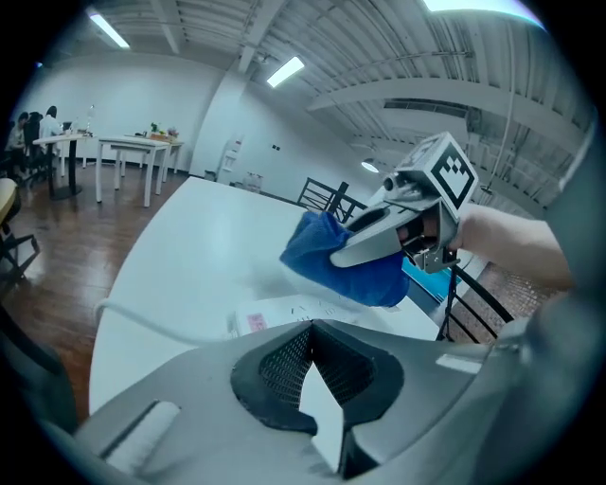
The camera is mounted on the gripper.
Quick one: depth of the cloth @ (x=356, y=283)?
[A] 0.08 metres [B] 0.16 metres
[B]
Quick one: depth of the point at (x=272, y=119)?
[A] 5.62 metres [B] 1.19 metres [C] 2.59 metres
[C]
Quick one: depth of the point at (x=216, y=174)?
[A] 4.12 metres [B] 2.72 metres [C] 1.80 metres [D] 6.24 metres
[B]
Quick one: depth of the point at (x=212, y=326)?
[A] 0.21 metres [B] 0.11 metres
[B]
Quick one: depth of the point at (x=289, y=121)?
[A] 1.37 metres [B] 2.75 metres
[B]
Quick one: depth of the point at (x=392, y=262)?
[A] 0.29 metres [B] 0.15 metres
[B]
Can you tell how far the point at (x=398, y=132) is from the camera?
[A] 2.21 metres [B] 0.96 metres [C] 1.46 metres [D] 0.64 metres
[A]
